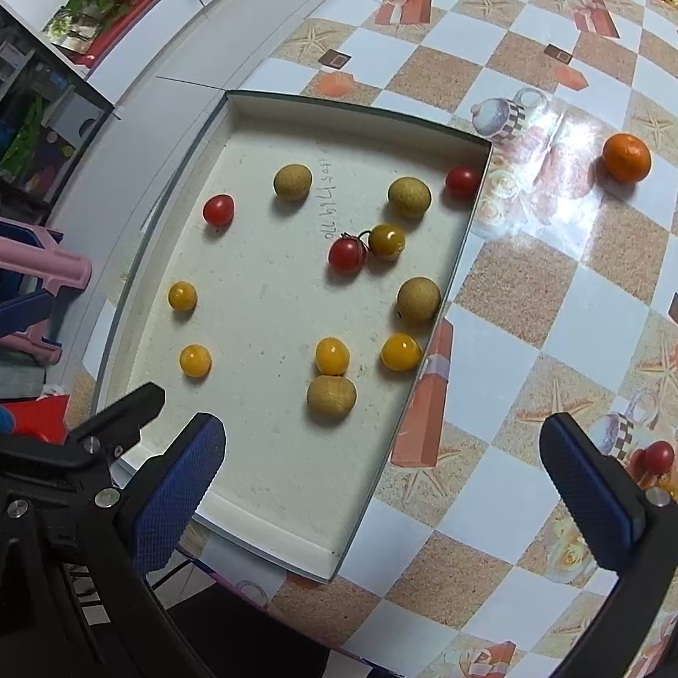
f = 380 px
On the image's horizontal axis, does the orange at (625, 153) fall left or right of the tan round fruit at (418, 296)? right
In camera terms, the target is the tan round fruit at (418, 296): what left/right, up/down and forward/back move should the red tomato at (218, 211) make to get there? right 135 mm, then down 62 mm, then back 31 mm
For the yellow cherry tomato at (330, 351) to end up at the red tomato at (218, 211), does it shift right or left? left
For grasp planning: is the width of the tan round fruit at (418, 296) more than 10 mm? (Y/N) Y
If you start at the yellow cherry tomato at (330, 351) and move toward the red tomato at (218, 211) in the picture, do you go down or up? up
